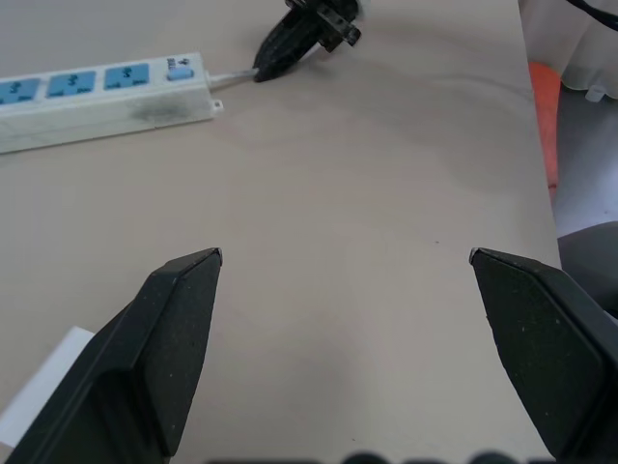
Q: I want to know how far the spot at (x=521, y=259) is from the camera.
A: 8.8cm
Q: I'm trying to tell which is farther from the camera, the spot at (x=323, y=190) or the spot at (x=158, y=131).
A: The spot at (x=158, y=131)
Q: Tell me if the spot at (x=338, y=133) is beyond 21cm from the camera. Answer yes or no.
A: Yes
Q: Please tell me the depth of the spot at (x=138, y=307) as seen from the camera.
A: 6.7cm
